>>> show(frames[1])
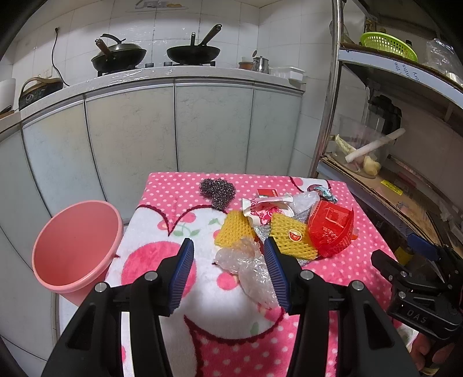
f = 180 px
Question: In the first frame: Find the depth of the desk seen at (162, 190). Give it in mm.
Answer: ~358 millimeters

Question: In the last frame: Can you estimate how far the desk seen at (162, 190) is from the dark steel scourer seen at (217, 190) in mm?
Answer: ~124 millimeters

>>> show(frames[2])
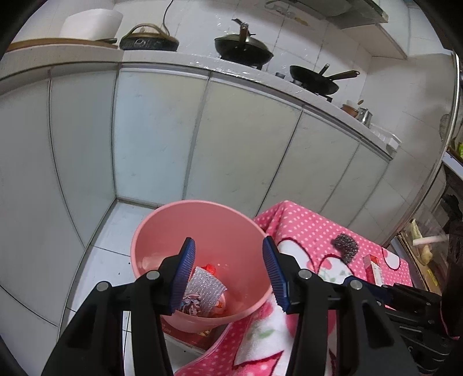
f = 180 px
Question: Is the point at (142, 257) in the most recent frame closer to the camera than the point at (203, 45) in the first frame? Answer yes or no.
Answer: yes

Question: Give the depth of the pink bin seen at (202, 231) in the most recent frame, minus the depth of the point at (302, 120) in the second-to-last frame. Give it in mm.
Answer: -637 millimeters

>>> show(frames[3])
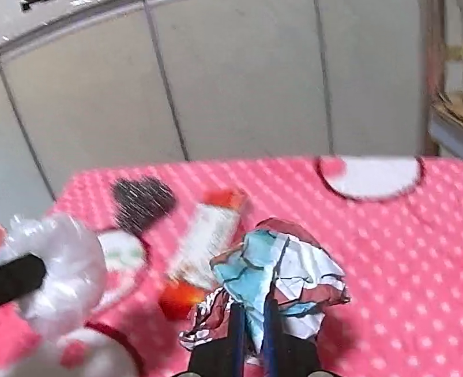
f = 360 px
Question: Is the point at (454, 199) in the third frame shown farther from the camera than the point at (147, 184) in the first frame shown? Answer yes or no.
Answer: no

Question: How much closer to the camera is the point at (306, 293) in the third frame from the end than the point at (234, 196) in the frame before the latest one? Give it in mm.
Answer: 808 millimeters

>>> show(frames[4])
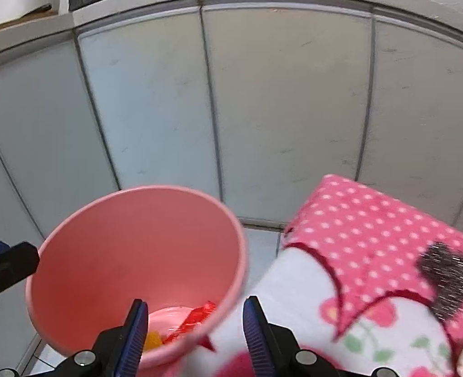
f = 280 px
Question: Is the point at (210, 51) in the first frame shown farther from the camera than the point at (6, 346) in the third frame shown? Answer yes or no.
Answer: yes

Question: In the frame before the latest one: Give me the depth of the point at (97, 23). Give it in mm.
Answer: ~719 millimeters

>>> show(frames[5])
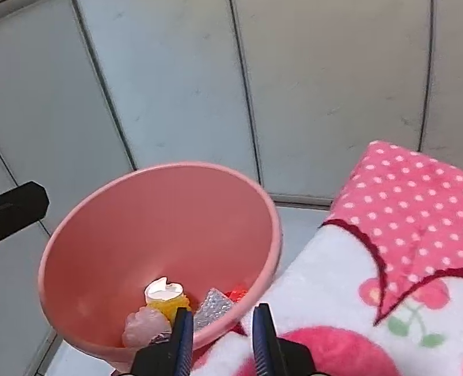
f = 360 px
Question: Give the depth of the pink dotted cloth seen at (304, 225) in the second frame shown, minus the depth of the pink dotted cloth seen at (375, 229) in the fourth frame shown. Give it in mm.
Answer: 107 millimeters

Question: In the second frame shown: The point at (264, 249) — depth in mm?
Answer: ~114 millimeters

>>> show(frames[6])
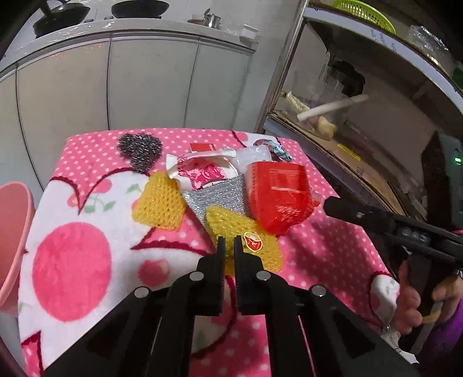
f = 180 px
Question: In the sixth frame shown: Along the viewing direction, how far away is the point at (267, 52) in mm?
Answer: ~730 millimeters

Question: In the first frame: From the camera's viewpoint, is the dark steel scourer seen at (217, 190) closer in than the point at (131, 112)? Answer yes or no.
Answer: yes

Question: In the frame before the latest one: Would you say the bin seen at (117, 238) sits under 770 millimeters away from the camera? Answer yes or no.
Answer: yes

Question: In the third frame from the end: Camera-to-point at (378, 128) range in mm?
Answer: ~633 millimeters

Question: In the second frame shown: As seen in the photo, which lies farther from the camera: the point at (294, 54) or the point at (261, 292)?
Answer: the point at (294, 54)

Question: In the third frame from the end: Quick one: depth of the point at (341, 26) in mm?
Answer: ~521 millimeters

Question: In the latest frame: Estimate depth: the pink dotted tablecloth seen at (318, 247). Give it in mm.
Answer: ~215 millimeters

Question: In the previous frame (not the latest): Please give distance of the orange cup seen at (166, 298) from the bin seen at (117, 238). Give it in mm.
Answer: ~102 millimeters

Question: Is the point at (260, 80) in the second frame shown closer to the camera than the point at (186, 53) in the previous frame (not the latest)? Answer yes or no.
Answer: yes

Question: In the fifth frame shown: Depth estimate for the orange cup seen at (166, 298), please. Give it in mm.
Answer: ~424 millimeters

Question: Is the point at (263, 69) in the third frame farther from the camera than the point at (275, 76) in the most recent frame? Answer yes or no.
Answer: yes

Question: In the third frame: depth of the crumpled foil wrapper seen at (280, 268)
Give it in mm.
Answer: ~136 millimeters

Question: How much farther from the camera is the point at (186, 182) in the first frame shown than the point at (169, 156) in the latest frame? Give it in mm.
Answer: 199 millimeters

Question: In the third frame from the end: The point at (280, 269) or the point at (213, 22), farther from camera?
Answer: the point at (213, 22)

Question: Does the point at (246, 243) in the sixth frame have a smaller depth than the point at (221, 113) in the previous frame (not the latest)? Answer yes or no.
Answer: yes

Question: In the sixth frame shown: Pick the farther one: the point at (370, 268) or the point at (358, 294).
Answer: the point at (370, 268)

